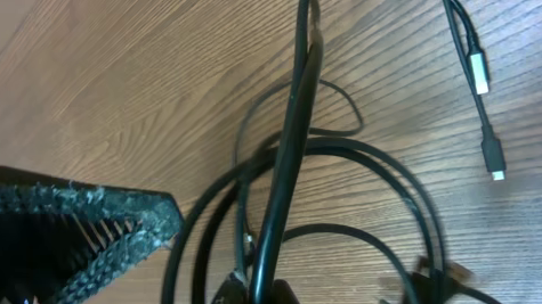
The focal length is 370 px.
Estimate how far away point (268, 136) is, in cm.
38.3
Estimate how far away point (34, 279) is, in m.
0.149
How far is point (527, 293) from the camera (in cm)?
27.6
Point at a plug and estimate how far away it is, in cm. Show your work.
Pixel: (492, 148)
Edges: (485, 125), (500, 180)
Span in the image = √((500 − 485)² + (180 − 125)²) = 57 px
Physical span ≈ 4.2 cm
Depth = focal length × physical span / span in the image = 370 × 4.2 / 57 = 27.3 cm
